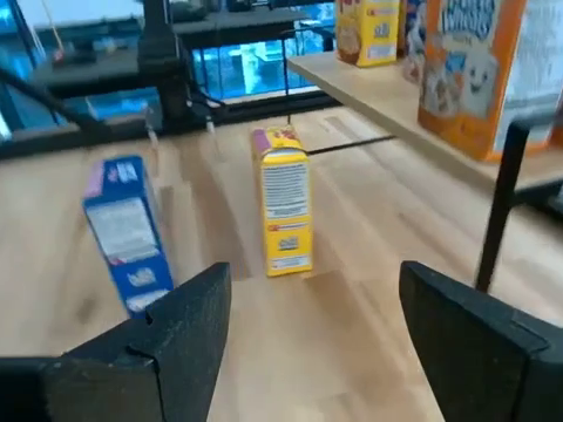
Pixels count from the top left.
Camera-wise, the surface at (75, 158) or the surface at (487, 367), which is closer? The surface at (487, 367).
Judging from the image, how far is the surface at (479, 170) from the surface at (337, 80) (centimeters)? Approximately 22.2 cm.
Does the surface at (205, 181) fall at a range of less than 94 cm from the camera? Yes or no? Yes.
Compute the depth of the surface at (479, 170) in camera coordinates. Answer in centimeters. Approximately 20.4 cm.
Which one is more distant from the lens: the surface at (158, 181) or the surface at (158, 368)? The surface at (158, 181).
Need depth of the surface at (337, 80) from the camera. Answer in centimeters. Approximately 39.0 cm.
